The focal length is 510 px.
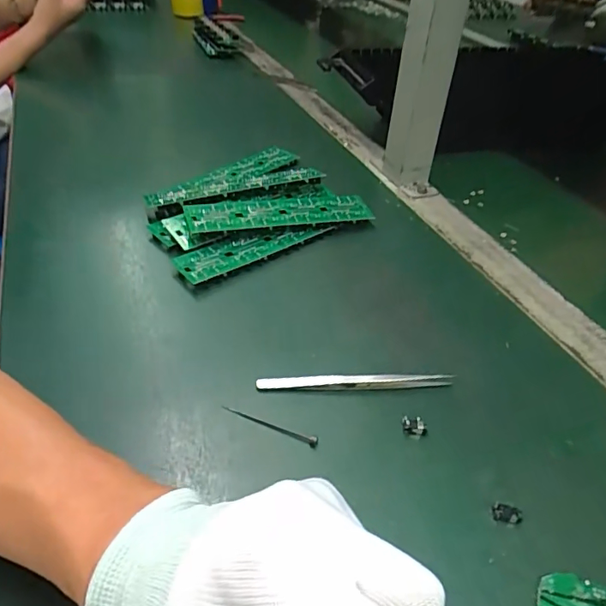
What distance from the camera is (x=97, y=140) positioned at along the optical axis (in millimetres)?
949

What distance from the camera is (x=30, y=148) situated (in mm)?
1025

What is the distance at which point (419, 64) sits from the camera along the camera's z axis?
0.507m

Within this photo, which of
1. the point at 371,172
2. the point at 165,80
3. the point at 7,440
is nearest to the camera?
the point at 7,440

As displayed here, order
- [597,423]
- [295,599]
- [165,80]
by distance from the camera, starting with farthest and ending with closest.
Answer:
[165,80], [597,423], [295,599]

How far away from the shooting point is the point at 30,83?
85.9 cm

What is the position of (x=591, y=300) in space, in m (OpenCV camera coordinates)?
(0.392, -0.004, 0.693)

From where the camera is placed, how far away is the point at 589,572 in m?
0.265

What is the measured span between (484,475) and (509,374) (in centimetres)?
9.2

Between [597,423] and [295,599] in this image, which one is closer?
[295,599]

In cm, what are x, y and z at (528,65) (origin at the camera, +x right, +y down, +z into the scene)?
(34.7, -36.5, 78.3)

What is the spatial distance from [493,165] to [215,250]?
407mm

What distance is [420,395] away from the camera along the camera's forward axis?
350 mm

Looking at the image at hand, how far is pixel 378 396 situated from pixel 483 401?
0.073 meters

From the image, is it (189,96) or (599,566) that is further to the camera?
(189,96)

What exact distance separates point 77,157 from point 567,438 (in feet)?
3.265

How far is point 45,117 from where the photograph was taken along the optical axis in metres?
0.937

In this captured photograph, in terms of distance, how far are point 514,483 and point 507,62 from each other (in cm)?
70.1

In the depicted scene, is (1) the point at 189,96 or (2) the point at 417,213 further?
(1) the point at 189,96

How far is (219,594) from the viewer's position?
14.5cm

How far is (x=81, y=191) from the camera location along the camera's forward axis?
3.616 feet

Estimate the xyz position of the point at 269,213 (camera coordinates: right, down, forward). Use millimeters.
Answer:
(-31, -85, 479)

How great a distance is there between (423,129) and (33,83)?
0.685 metres
